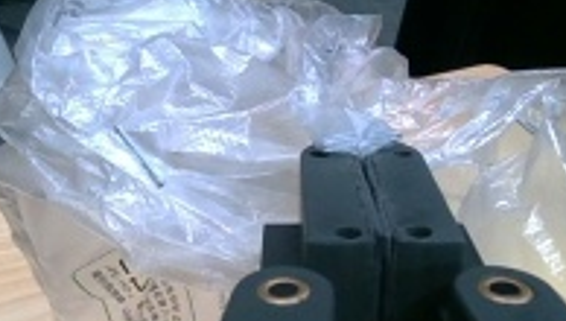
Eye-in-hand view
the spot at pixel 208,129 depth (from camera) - 14.1 cm
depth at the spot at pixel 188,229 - 12.3 cm
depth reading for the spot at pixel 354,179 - 10.0 cm
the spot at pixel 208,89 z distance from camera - 14.9 cm
